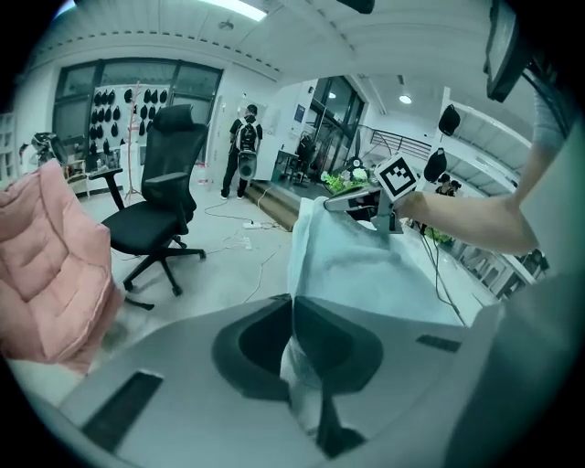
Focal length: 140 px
The distance from the camera to point (215, 194) exceeds that to point (194, 234) by 1.01 metres.
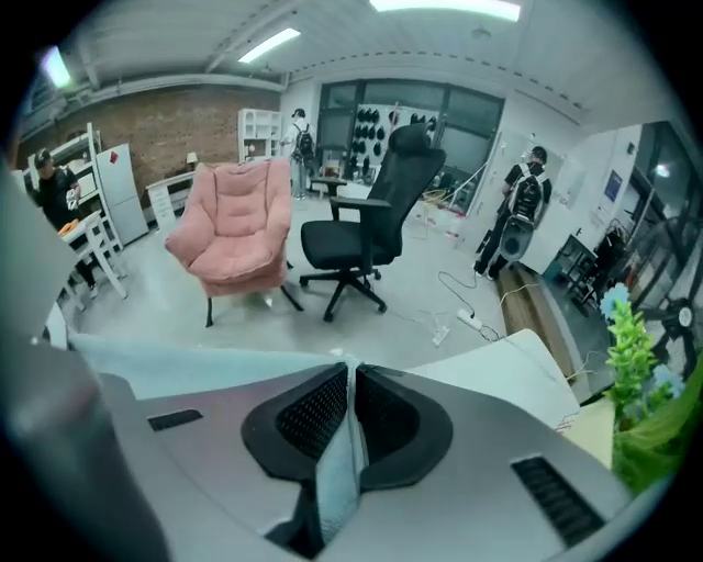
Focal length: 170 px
The distance from the camera to point (298, 201) exceeds that to point (278, 328) by 1.98 metres.
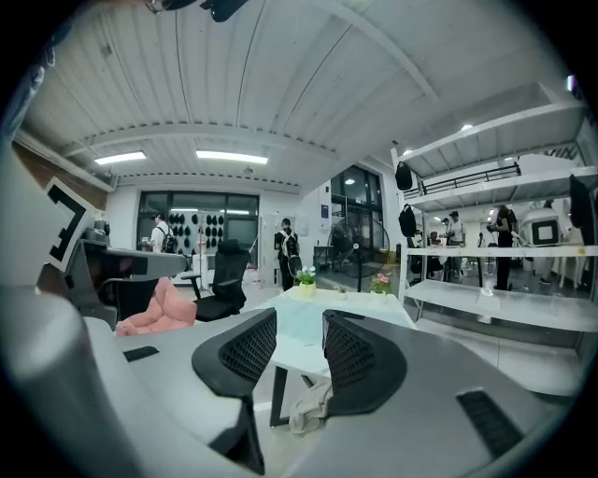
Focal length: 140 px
The distance from the camera to point (356, 178) exceeds that to point (247, 344) by 5.77 metres.
